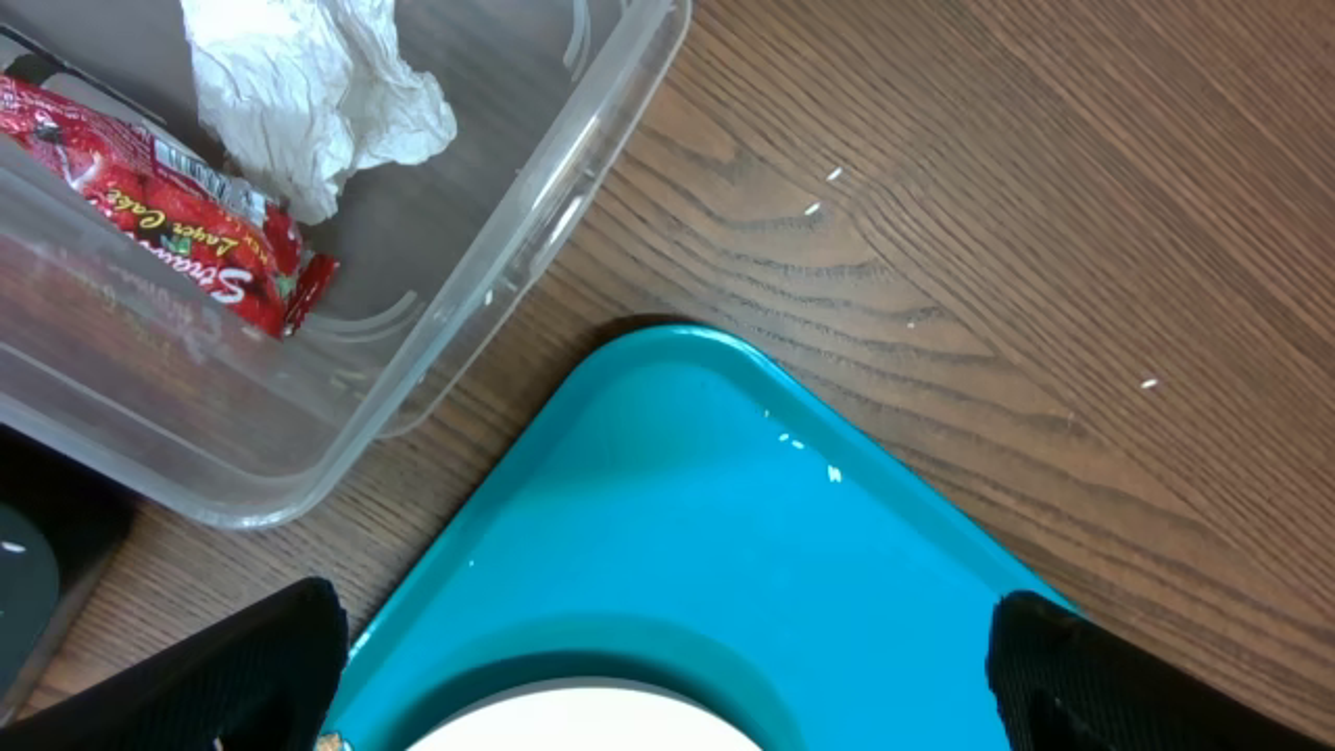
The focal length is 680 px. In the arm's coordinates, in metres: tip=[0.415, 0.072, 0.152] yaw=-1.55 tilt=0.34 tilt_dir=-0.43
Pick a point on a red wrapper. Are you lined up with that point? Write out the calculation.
Red wrapper: at (192, 211)
Where the gripper would land: (601, 408)
Error right in the image ≈ -0.118 m
Error up in the image ≈ 0.065 m
Image right, in the arm's axes = (cos(yaw), sin(yaw)) = (cos(-1.55), sin(-1.55)) = (0.021, -1.000)
Image up, in the arm's axes = (-sin(yaw), cos(yaw)) = (1.000, 0.021)
Move = error right × image right + error up × image up = -0.118 × (0.021, -1.000) + 0.065 × (1.000, 0.021) = (0.063, 0.119) m
New position = tip + move = (0.415, 0.072) + (0.063, 0.119) = (0.478, 0.191) m
Distance to move = √(0.063² + 0.119²) = 0.135 m
Lined up (within 0.02 m)? 0.135 ≥ 0.02, so no
